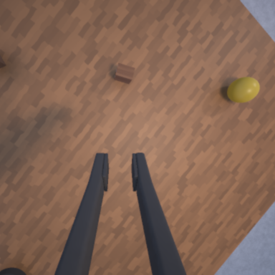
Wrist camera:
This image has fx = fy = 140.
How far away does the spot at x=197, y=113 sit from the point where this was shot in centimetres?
44.5 cm
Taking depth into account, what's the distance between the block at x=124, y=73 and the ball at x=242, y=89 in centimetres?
30.4 cm
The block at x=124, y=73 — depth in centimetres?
33.9 cm
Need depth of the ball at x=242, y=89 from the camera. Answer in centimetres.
40.2 cm
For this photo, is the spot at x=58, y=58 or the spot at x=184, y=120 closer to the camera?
the spot at x=58, y=58
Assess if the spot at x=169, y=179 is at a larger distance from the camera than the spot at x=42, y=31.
yes
